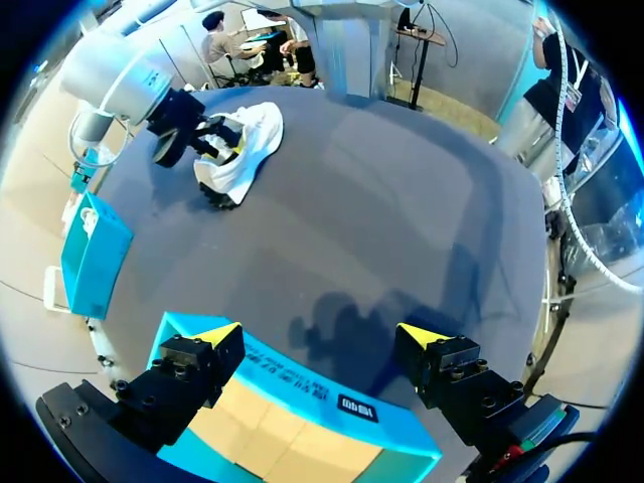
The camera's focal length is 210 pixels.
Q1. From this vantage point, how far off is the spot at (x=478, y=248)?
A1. 319 millimeters

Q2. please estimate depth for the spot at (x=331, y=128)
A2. 450 millimeters

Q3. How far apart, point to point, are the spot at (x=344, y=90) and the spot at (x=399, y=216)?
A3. 746 millimeters

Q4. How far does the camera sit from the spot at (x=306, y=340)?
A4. 310 millimeters

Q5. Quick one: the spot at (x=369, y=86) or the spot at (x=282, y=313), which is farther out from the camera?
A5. the spot at (x=369, y=86)

